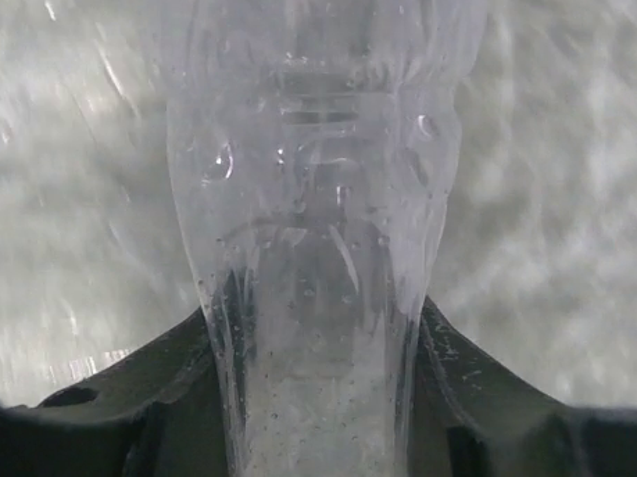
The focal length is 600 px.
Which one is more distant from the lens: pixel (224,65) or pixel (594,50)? pixel (594,50)
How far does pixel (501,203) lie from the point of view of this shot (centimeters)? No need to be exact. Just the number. 19
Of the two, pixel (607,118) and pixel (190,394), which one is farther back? pixel (607,118)
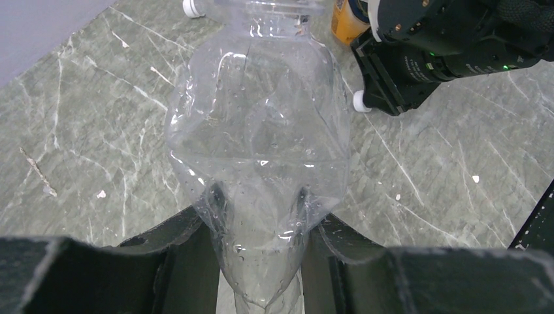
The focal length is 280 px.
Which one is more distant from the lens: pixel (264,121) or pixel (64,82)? pixel (64,82)
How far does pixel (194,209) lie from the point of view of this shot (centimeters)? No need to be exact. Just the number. 11
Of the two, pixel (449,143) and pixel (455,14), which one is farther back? pixel (449,143)
